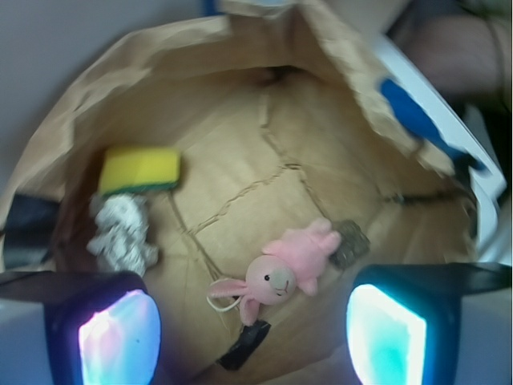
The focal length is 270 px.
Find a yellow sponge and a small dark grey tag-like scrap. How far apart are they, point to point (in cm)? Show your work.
Yellow sponge: pixel (140, 168), depth ≈ 19.2 cm
Small dark grey tag-like scrap: pixel (350, 244), depth ≈ 19.9 cm
Gap across the image ≈ 16.6 cm
Depth gap = 19.9 - 19.2 = 0.7 cm
Straight-line distance = √(gap across the image² + depth gap²) = √(16.6² + 0.7²) = 16.6 cm
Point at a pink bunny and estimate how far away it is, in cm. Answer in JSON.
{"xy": [284, 274], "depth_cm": 18.3}
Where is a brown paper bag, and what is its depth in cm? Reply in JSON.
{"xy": [72, 119], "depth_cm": 13.4}
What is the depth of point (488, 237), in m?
0.229
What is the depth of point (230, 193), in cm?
22.7
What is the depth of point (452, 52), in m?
0.337
